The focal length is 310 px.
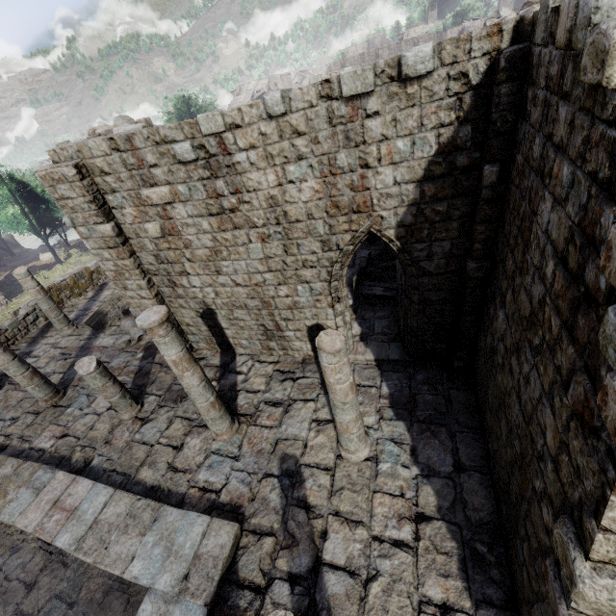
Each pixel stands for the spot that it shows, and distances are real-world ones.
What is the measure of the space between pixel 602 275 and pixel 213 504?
7.64 meters

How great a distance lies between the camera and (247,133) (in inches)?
244

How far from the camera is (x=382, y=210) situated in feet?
21.0

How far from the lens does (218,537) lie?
589 centimetres

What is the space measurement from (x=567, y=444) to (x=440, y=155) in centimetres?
480

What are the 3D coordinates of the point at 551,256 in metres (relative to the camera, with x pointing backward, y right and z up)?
(-3.31, 2.62, 0.55)

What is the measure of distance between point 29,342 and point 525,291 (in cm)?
1902

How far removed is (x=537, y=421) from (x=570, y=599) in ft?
5.21

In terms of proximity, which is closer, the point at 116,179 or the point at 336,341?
the point at 336,341

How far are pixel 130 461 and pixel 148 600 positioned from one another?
3438 millimetres

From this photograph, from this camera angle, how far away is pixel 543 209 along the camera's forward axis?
3.58 meters

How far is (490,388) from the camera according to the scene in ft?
18.9

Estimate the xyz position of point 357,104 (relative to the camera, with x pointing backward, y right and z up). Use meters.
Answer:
(-5.41, 0.87, 3.58)

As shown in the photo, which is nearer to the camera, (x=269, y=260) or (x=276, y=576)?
(x=276, y=576)

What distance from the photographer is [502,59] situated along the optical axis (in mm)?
4355

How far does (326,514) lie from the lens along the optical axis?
20.1ft

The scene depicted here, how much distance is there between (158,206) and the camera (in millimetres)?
7773

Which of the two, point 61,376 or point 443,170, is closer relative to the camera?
point 443,170

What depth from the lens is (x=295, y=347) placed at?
9750mm

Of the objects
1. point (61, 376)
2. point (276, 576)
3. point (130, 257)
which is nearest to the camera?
point (276, 576)

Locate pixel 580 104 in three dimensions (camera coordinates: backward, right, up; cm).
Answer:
(-272, 241, 180)

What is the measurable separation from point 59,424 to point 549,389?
12378mm

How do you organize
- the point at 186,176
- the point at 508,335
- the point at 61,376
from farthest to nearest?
1. the point at 61,376
2. the point at 186,176
3. the point at 508,335
